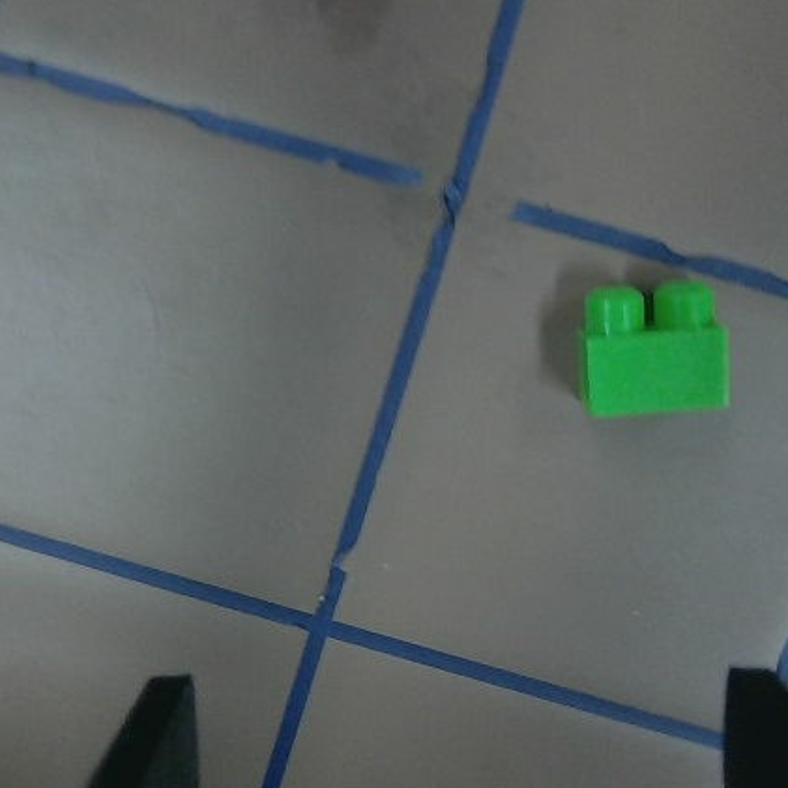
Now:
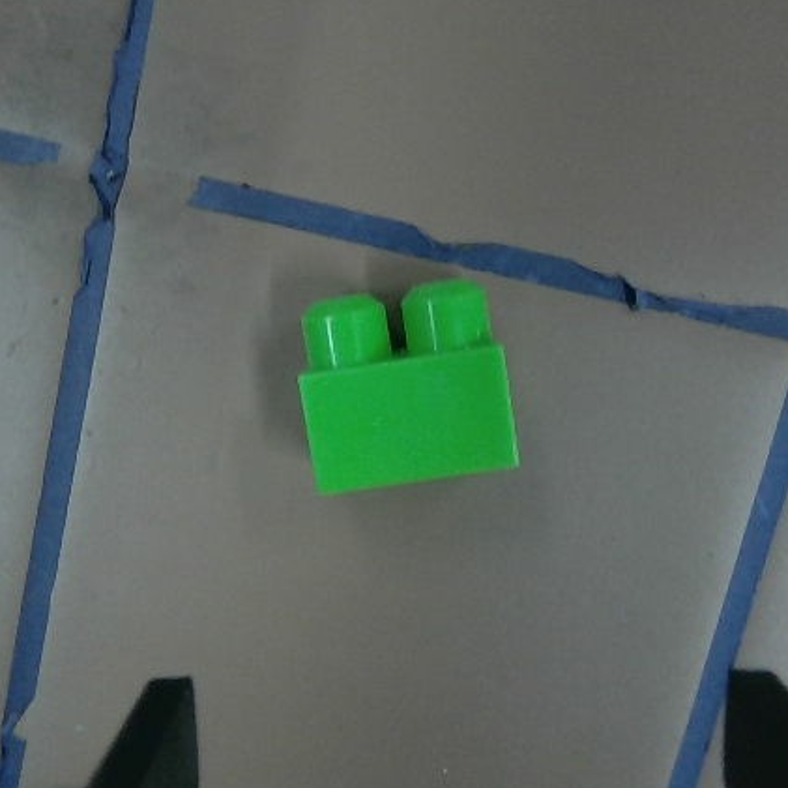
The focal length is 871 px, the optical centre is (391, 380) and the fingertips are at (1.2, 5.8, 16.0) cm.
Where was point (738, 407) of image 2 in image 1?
out of view
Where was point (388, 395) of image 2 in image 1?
[645, 354]
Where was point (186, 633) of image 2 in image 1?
[468, 505]
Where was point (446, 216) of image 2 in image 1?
[684, 236]
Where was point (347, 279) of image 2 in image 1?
[610, 274]
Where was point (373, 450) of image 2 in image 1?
[632, 389]
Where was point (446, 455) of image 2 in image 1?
[681, 397]
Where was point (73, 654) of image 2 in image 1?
[388, 514]
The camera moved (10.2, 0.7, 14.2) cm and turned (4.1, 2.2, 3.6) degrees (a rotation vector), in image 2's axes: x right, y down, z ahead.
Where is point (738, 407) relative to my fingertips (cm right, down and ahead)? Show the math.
Match in image 1: out of view, so can't triangulate
Depth ≈ 29.3 cm
Right of the camera = (x − centre x) × depth ÷ focal length = (738 − 391) × 29.3 ÷ 871 = 11.7 cm
Down from the camera = (y − centre y) × depth ÷ focal length = (407 − 380) × 29.3 ÷ 871 = 0.9 cm
From the fingertips = (right, down, depth) − fingertips = (11.7, 0.9, 29.3) − (1.2, 5.8, 16.0) = (10.5, -4.9, 13.3) cm
Between the fingers? no
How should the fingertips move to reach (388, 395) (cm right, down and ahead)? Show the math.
Match in image 1: (645, 354)
Lens distortion: small
With the camera's turn undone = (645, 354) rotated by (-4.1, -2.2, -3.6) degrees = (609, 402)
Shift in x = 609 − 388 = 221 px
Pixels from centre = 609 − 391 = 218 px
Depth = (focal length × move right − pixels from centre × move ahead) ÷ shift = (871 × 10.2 − 218 × 14.2) ÷ 221 = (8884.2 − 3095.6) ÷ 221 = 5788.6 ÷ 221 = 26.2 cm
Right of the camera = (x − centre x) × depth ÷ focal length = (388 − 391) × 26.2 ÷ 871 = -0.1 cm
Down from the camera = (y − centre y) × depth ÷ focal length = (395 − 380) × 26.2 ÷ 871 = 0.5 cm
From the fingertips = (right, down, depth) − fingertips = (-0.1, 0.5, 26.2) − (1.2, 5.8, 16.0) = (-1.3, -5.3, 10.2) cm
Between the fingers? no
